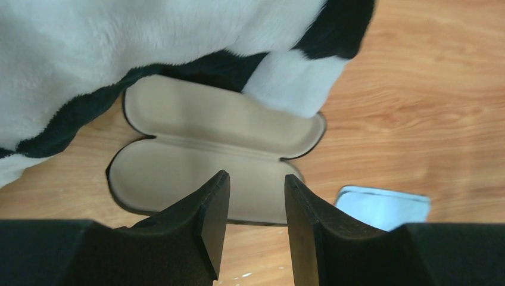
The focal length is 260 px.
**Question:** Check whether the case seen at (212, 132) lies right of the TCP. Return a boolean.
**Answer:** false

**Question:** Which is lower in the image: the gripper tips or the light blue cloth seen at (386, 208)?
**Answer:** the light blue cloth seen at (386, 208)

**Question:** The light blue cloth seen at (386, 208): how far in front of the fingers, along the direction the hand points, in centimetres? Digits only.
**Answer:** 5.9

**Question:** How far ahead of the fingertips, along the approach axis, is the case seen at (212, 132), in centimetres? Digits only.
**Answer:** 7.3

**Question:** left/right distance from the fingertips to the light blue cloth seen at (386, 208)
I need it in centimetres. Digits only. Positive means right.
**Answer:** 15.4

